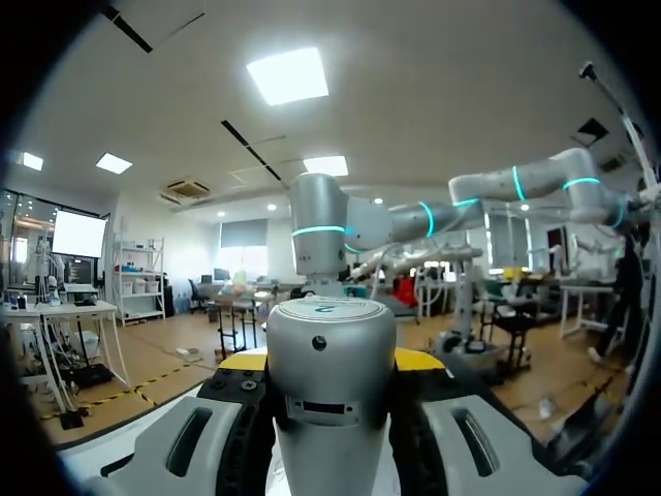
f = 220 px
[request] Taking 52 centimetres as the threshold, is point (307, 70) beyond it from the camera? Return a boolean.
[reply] True
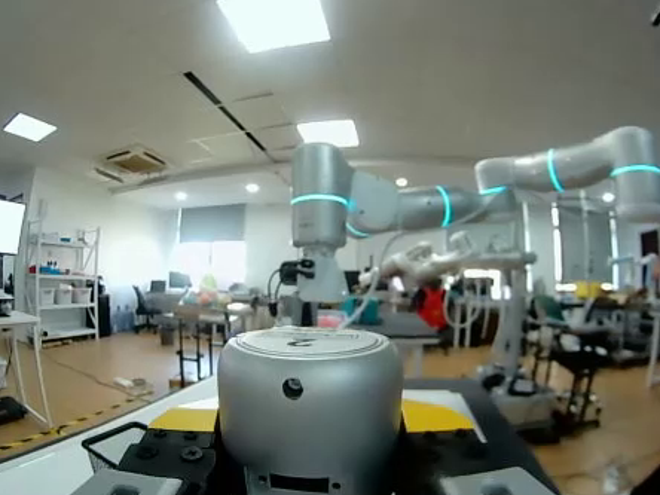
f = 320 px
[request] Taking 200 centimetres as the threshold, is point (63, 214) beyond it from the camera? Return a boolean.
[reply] True
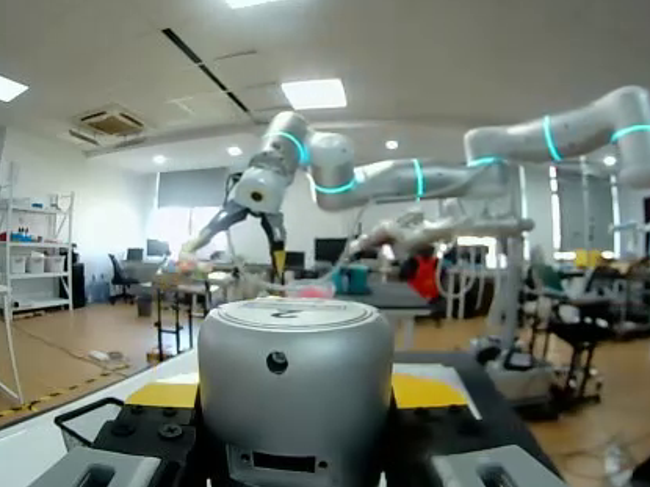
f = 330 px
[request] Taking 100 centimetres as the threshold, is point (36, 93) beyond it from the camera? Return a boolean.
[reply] True
